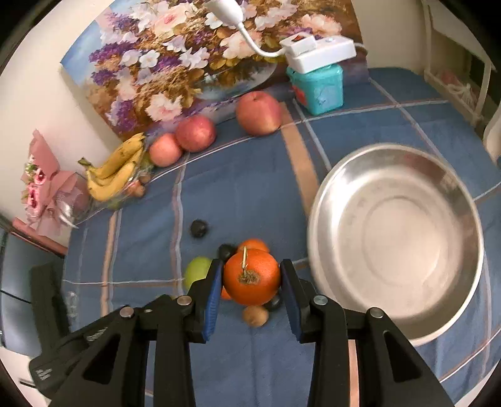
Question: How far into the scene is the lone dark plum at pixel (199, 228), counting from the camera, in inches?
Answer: 9.8 in.

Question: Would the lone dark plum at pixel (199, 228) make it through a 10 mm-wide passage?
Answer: Nope.

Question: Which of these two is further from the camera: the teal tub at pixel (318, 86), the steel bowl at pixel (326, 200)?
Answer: The teal tub.

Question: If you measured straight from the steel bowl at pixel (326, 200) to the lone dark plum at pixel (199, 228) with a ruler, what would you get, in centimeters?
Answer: 16.2 cm.

